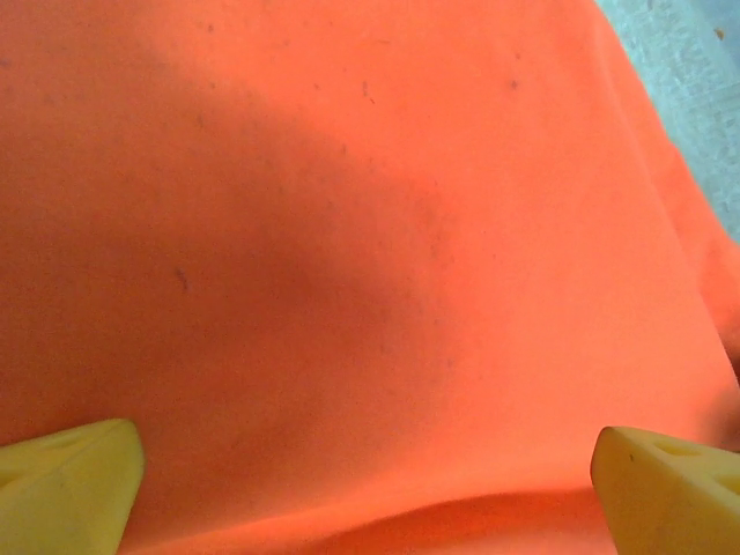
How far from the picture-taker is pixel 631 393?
7.64 inches

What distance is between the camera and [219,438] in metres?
0.105

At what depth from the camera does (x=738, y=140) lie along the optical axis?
0.524 meters

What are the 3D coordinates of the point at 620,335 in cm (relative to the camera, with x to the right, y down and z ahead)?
(10.9, 2.3, 19.1)

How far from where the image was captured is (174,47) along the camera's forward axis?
0.109 meters

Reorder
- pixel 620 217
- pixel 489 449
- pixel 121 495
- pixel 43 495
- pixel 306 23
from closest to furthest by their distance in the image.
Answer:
pixel 43 495
pixel 121 495
pixel 306 23
pixel 489 449
pixel 620 217

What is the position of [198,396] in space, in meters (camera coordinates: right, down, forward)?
(-0.038, 0.026, 0.104)

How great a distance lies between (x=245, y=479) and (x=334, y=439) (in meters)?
0.025

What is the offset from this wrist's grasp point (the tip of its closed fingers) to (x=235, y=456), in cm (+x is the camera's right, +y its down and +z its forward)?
(-3.1, 0.7, 1.3)

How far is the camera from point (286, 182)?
4.78 inches

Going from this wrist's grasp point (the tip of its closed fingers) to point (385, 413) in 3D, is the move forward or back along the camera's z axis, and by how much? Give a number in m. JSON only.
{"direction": "forward", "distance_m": 0.037}

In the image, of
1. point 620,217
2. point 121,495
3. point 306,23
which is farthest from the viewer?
point 620,217

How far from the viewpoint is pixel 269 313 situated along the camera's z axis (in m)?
0.116

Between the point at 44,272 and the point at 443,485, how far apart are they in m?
0.124

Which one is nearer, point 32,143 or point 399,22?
point 32,143

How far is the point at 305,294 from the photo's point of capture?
12.1 cm

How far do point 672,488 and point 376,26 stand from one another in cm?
14.0

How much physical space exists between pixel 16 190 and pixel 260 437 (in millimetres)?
75

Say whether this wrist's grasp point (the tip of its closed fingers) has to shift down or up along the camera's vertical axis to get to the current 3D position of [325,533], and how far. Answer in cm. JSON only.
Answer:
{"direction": "down", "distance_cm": 3.3}

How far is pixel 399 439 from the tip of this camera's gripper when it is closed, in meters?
0.042

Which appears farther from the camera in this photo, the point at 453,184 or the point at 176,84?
the point at 453,184

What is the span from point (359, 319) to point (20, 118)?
9.0 centimetres

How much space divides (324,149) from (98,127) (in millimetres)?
56

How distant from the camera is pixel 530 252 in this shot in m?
0.169

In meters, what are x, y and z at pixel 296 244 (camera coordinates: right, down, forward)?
(-0.017, -0.010, 0.121)

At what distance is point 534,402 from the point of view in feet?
0.541

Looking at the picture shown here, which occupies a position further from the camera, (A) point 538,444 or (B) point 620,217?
(B) point 620,217
